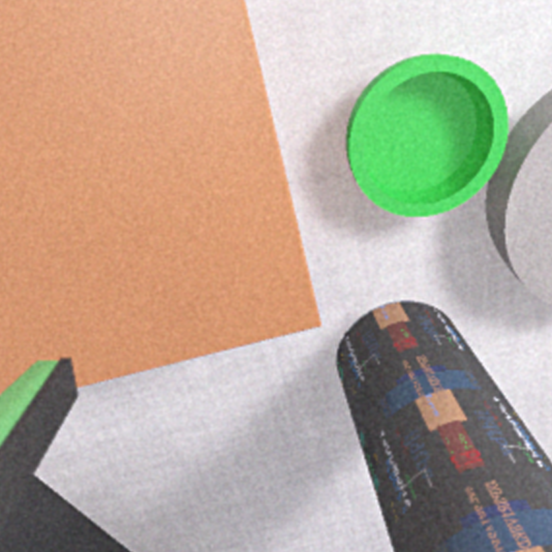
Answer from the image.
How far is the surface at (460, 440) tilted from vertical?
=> 0°
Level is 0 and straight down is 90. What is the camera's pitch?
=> 61°
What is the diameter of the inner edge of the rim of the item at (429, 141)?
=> 4 cm
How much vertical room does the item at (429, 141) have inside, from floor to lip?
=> 1 cm
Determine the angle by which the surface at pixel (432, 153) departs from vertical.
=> 90°
